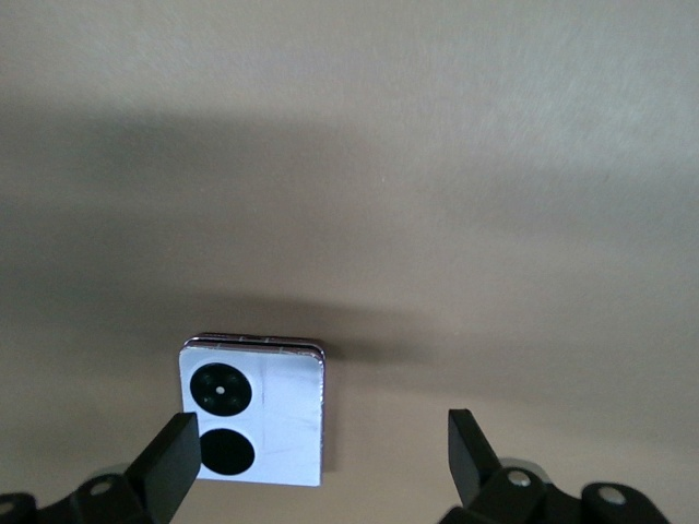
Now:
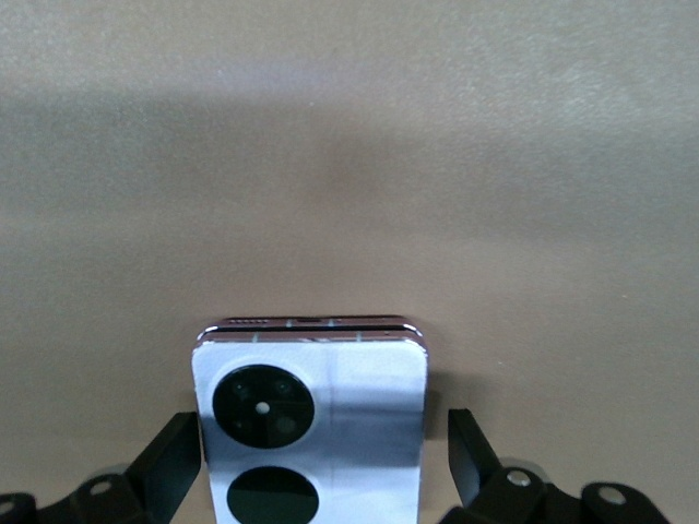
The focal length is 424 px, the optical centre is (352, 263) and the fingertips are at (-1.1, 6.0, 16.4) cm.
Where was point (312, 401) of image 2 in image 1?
[251, 388]
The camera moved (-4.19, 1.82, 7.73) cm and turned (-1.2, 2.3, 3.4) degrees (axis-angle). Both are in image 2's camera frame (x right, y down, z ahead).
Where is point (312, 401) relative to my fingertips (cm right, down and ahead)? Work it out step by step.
In image 1: (251, 388)
Lens distortion: small
Corrected for the turn = (251, 388) rotated by (1.2, -2.3, -3.4) degrees = (241, 386)
Shift in x = 241 - 312 = -71 px
Pixels from centre = 241 - 352 = -111 px
Depth = (focal length * move right - pixels from centre * move ahead) / shift = (424 * (-4.19) - (-111) * 7.73) / (-71) = (-1776.56 - (-858.03)) / (-71) = -918.53 / (-71) = 12.9 cm
Right of the camera = (x - centre x) * depth / focal length = (312 - 352) * 12.9 / 424 = -1.2 cm
Down from the camera = (y - centre y) * depth / focal length = (401 - 263) * 12.9 / 424 = 4.2 cm
From the fingertips = (right, down, depth) - fingertips = (-1.2, 4.2, 12.9) - (-1.1, 6.0, 16.4) = (-0.1, -1.8, -3.5) cm
If I closed now, would that point be between the fingertips? no
